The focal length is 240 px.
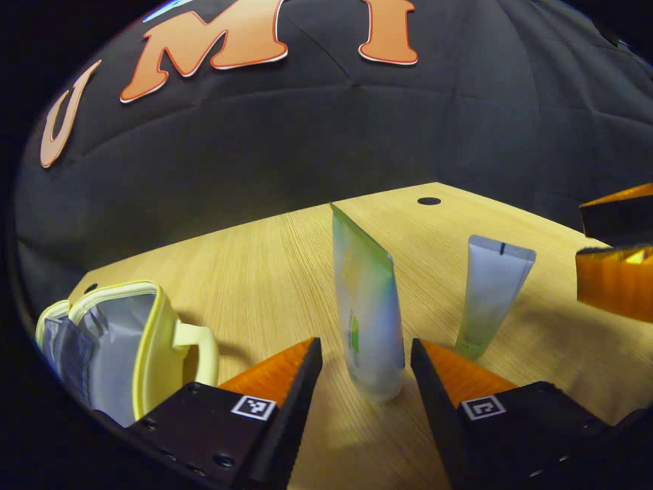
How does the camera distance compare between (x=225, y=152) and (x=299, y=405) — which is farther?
(x=225, y=152)

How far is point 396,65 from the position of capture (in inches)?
15.00

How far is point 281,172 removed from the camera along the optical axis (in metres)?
0.502

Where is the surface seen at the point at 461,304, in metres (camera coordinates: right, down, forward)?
(0.136, 0.072, 0.208)

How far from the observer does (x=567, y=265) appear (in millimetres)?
202

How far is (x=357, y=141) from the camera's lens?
495mm

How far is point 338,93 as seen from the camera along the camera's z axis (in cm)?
41.3

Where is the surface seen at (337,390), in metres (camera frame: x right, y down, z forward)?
(0.003, 0.127, 0.152)

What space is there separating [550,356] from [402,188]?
56.3 cm

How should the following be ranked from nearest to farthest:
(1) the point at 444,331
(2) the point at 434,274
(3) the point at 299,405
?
(3) the point at 299,405 < (1) the point at 444,331 < (2) the point at 434,274

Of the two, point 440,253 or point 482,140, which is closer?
point 440,253

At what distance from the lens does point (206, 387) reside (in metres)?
0.075

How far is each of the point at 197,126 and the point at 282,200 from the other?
0.938 feet

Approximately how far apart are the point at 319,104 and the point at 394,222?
1.072ft

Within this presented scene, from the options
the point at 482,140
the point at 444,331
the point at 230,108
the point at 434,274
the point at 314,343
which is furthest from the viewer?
the point at 482,140

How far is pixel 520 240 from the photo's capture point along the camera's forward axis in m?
0.284

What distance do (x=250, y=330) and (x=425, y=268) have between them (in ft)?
0.719

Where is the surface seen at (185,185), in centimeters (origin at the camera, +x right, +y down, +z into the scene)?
(-32.4, -14.3, 45.0)

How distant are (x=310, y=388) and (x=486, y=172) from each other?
0.796m

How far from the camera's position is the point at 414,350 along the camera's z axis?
129 mm

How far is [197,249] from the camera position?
457 millimetres

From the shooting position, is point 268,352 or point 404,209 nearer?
point 268,352

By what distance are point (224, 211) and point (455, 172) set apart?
64.4 centimetres
